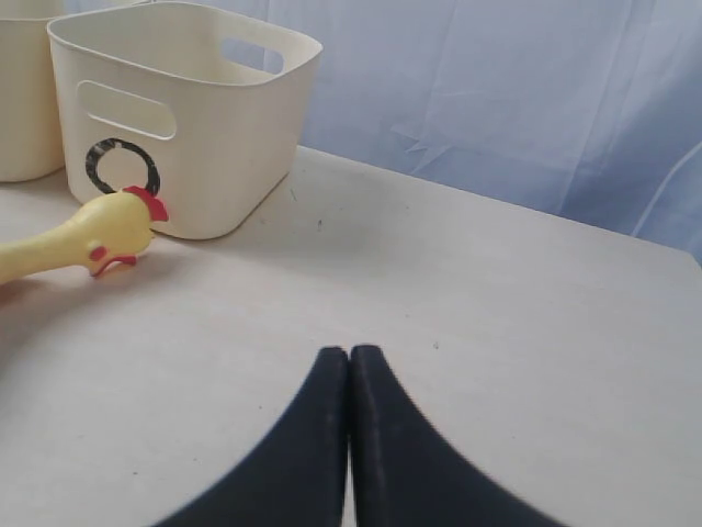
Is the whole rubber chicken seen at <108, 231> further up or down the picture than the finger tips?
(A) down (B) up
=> (B) up
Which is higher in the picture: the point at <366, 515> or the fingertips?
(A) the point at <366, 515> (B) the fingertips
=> (B) the fingertips
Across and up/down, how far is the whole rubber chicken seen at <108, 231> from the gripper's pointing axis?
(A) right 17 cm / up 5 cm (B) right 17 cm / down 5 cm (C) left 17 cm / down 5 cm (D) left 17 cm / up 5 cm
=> (C) left 17 cm / down 5 cm
